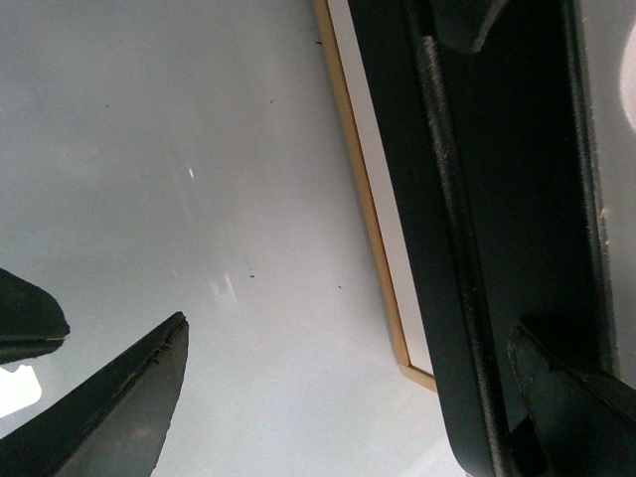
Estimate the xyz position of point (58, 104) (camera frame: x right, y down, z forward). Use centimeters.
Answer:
(-11.2, -6.0, 16.9)

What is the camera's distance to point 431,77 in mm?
73

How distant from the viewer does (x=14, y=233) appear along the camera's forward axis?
16.3 centimetres

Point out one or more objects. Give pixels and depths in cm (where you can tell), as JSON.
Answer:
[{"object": "black bar handle", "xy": [460, 199], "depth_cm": 8.0}, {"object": "drawer", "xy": [406, 299]}]

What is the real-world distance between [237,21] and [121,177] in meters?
0.103

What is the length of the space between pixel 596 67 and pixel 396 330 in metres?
0.214

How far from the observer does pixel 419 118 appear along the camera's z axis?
7.5 cm

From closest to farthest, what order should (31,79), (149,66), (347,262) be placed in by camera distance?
(31,79), (149,66), (347,262)

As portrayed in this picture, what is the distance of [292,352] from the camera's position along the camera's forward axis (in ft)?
0.787

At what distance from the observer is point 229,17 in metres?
0.206

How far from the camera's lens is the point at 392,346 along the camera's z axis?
11.14 inches

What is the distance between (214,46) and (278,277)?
0.129 metres

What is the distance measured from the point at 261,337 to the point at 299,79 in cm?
15.1

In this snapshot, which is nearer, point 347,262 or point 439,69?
point 439,69

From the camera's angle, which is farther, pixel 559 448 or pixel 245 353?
pixel 245 353

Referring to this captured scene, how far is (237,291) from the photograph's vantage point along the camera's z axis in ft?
0.716

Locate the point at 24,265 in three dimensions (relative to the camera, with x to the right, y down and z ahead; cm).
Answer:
(-12.5, 1.0, 16.6)

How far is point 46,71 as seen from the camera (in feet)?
0.544
